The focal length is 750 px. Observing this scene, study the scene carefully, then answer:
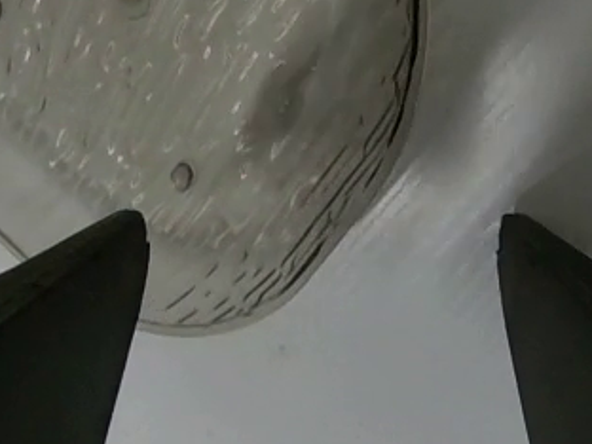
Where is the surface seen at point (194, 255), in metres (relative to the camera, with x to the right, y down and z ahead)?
(-0.025, 0.008, 0.192)

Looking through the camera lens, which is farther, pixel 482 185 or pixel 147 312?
pixel 147 312

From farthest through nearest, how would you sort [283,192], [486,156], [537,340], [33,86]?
[33,86] > [283,192] > [486,156] > [537,340]

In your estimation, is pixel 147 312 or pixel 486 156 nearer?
pixel 486 156

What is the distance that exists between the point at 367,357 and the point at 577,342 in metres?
0.09

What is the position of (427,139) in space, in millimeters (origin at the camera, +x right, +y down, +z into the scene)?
(26, -16, 146)

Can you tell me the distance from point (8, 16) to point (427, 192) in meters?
0.11

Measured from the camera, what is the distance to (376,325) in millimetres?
176

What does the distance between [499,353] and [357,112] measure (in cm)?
6.1

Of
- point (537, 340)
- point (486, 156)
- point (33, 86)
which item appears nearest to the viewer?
point (537, 340)

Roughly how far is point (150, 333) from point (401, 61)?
0.12 metres

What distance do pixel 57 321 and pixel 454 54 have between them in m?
0.08

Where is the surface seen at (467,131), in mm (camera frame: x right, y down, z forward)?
(33, -17, 142)

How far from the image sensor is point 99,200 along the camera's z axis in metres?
0.20

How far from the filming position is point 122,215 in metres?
0.15

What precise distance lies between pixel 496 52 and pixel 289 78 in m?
0.04

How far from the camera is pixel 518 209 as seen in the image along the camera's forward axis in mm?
144

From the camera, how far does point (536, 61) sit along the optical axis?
0.423 ft

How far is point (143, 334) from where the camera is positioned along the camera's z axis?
21.9 centimetres

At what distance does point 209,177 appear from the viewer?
0.582 feet

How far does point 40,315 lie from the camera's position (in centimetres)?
10.5

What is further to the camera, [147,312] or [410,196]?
[147,312]

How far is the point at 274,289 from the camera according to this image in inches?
7.29
